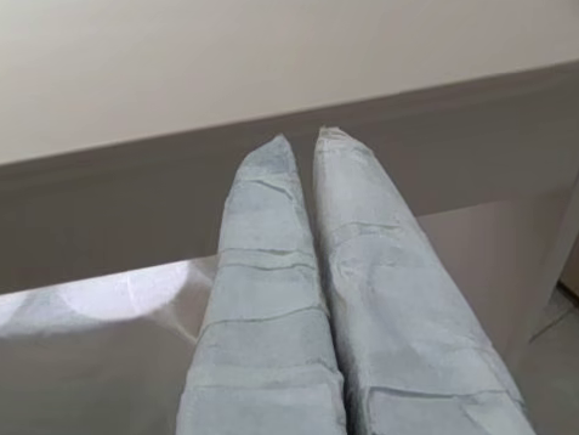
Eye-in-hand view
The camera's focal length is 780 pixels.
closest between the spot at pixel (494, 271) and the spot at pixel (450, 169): spot at pixel (450, 169)
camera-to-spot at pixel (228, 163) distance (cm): 32
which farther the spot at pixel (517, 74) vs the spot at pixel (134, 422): spot at pixel (134, 422)
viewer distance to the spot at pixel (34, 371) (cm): 61
